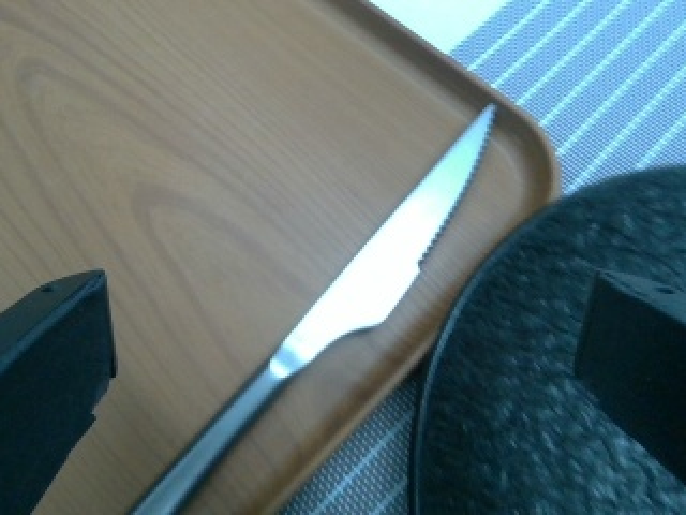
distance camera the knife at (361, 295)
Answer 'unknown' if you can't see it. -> About 16.4 cm
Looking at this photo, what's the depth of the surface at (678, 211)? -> About 16.6 cm
